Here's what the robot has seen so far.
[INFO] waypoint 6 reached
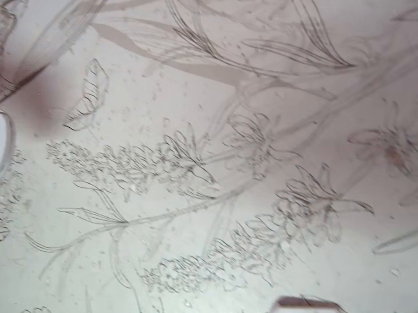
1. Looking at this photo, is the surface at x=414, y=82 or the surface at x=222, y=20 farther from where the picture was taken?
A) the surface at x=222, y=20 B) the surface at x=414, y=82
A) the surface at x=222, y=20
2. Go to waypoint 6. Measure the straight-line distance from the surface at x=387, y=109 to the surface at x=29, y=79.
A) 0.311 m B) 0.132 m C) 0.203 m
A) 0.311 m
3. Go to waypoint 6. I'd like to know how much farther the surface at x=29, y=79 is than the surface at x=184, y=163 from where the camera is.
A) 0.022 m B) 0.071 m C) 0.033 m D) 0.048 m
B) 0.071 m
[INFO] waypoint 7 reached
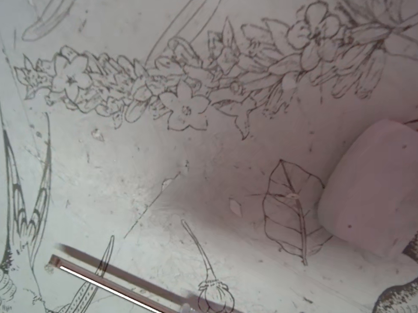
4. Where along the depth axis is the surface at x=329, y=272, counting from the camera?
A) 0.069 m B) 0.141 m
B) 0.141 m
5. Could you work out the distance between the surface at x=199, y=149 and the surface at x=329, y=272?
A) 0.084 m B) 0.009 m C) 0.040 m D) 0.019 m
A) 0.084 m
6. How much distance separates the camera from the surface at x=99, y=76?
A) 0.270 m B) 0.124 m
B) 0.124 m
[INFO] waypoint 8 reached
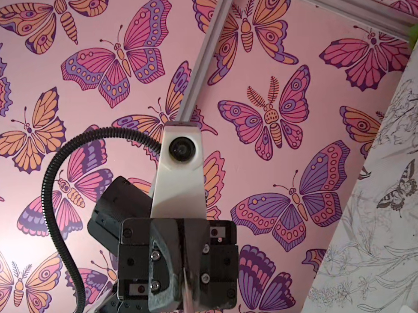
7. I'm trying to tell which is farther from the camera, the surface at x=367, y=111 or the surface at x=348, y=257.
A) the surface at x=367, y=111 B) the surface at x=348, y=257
A) the surface at x=367, y=111
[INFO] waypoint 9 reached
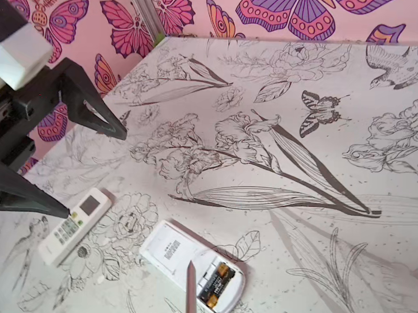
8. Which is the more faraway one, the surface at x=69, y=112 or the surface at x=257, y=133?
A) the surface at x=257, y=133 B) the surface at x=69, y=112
A) the surface at x=257, y=133
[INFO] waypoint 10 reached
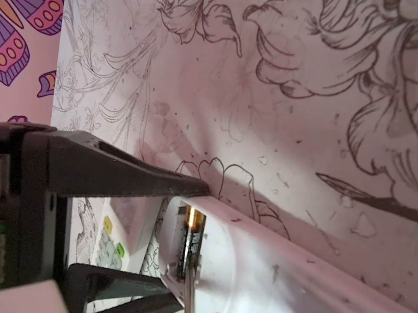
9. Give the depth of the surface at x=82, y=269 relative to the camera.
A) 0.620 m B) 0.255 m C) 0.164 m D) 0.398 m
C) 0.164 m
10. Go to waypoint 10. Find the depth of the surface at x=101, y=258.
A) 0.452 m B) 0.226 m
B) 0.226 m
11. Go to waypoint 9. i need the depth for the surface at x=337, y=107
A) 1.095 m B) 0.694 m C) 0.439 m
C) 0.439 m
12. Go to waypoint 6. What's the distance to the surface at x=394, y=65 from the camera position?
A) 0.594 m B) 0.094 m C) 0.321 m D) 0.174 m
D) 0.174 m
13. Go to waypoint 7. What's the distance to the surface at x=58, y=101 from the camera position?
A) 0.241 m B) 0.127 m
B) 0.127 m
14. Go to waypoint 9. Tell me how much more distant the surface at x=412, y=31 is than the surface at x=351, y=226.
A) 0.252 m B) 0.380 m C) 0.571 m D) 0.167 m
D) 0.167 m
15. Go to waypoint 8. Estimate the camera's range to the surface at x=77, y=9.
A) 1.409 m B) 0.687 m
B) 0.687 m
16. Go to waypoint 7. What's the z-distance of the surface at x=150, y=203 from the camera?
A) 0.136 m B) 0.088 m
A) 0.136 m
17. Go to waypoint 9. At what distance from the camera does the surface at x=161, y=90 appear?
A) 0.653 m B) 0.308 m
A) 0.653 m
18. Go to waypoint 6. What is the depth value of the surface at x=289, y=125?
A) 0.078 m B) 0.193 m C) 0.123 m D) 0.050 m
B) 0.193 m
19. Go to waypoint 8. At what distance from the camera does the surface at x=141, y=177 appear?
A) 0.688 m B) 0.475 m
A) 0.688 m
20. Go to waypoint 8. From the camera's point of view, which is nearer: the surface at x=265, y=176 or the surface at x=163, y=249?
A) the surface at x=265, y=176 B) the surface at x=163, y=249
B) the surface at x=163, y=249
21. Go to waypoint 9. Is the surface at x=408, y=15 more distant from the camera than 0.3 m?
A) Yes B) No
A) Yes
